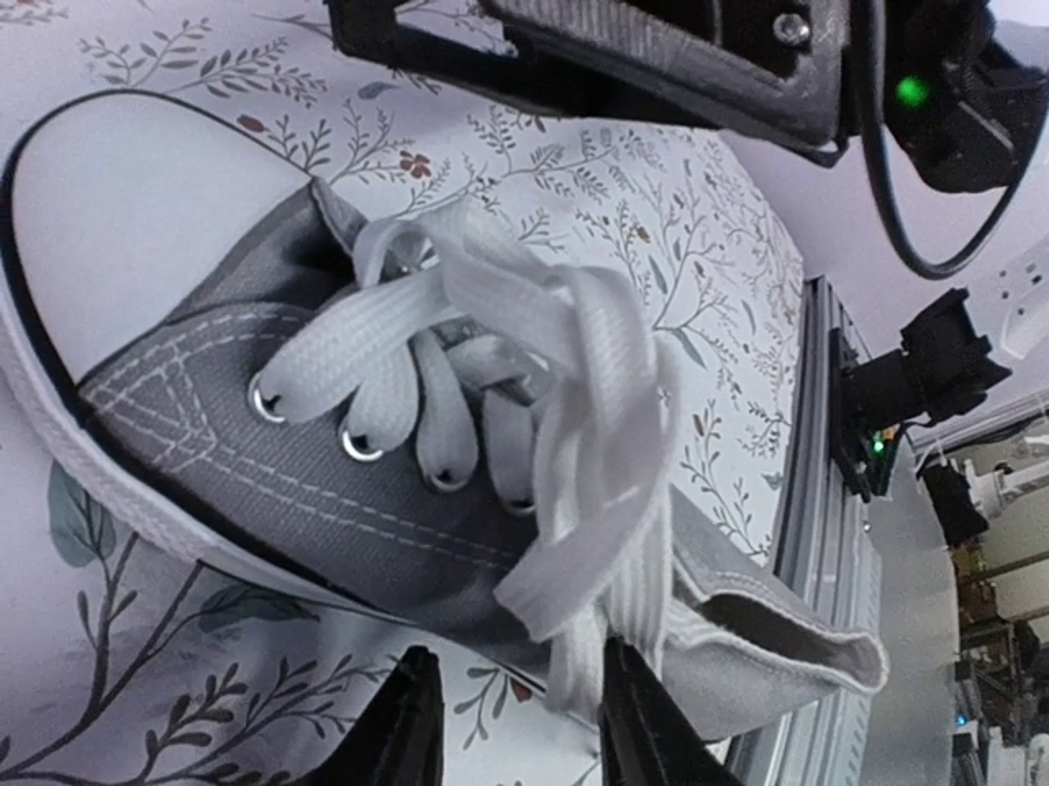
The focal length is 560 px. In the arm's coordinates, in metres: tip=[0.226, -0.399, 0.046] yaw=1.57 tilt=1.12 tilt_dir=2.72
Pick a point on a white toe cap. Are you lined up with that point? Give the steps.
White toe cap: at (136, 189)
Spot straight below the gripper: (521, 668)
Error right in the picture ~ -0.087 m
Error up in the picture ~ 0.064 m
Picture right, in the arm's axes = (cos(yaw), sin(yaw)) = (cos(1.57), sin(1.57)) = (0.001, 1.000)
Picture up, in the arm's axes = (-sin(yaw), cos(yaw)) = (-1.000, 0.001)
Move = error right * picture right + error up * picture up = -0.087 * (0.001, 1.000) + 0.064 * (-1.000, 0.001) = (-0.064, -0.087) m
Target = tip + move = (0.226, -0.399) + (-0.064, -0.087) = (0.162, -0.486) m
Distance to move = sqrt((-0.064)**2 + (-0.087)**2) = 0.108 m
Lined up (within 0.02 m)? 0.108 >= 0.02, so no
